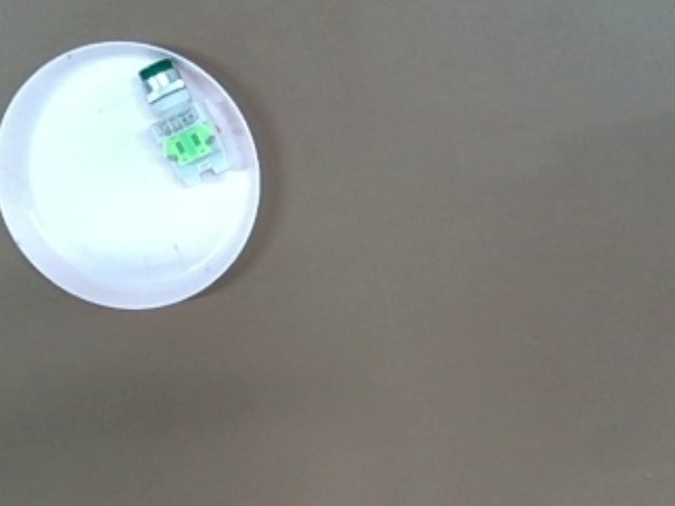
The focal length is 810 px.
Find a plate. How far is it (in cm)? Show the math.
Location: (111, 201)
Edge pixels: (127, 42), (127, 310)
Apparent size = 310 − 42 = 268 px
Physical size ≈ 18.6 cm
Distance = focal length × physical size / apparent size = 810 × 18.6 / 268 = 56.2 cm
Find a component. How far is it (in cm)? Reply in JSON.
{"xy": [180, 128], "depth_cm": 53.4}
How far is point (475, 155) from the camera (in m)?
0.56
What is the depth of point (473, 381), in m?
0.60
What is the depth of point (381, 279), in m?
0.58
